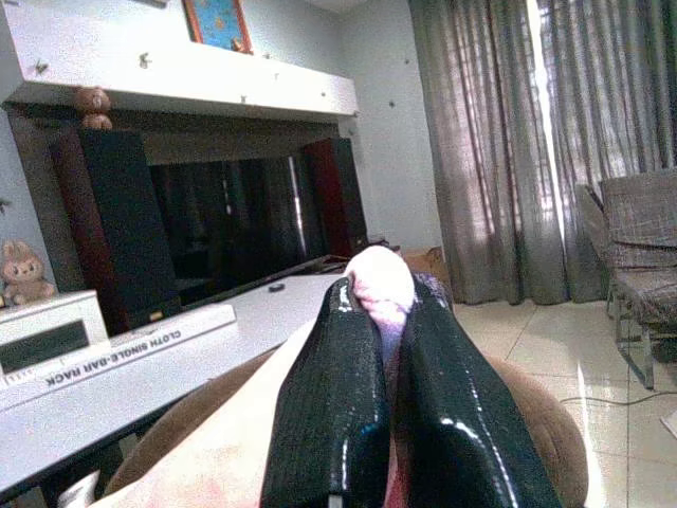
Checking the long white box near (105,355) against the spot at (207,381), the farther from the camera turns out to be the long white box near (105,355).
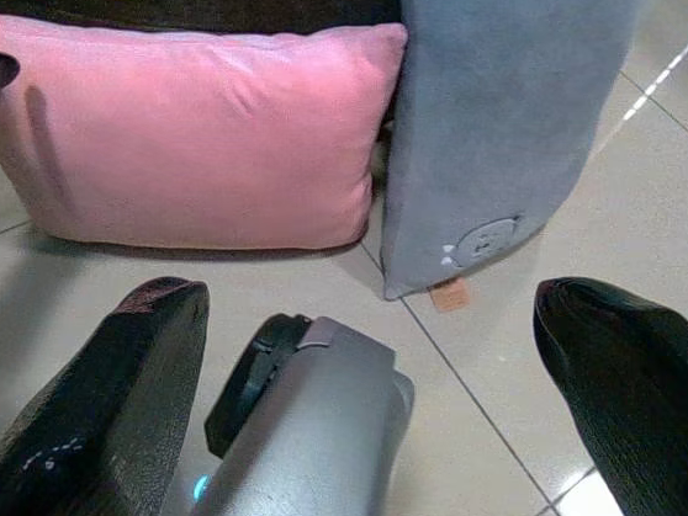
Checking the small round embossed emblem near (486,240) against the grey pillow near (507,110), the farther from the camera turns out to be the small round embossed emblem.
